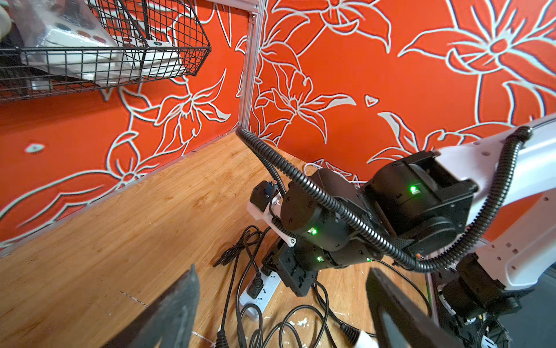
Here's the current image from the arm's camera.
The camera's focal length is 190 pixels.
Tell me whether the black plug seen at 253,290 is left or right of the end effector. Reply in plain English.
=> To grasp the black plug seen at 253,290, the jaws have to slide left.
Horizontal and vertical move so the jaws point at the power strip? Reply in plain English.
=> Relative to where the gripper currently aims, the power strip lies 1.9 centimeters to the left and 24.8 centimeters down.
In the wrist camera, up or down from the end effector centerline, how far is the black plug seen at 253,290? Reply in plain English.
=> According to the wrist camera, the black plug seen at 253,290 sits relative to the claw's center line at 23.7 centimeters down.
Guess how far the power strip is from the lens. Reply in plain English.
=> The power strip sits 36.0 centimeters from the camera.
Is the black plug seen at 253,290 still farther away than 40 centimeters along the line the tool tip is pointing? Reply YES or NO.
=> NO
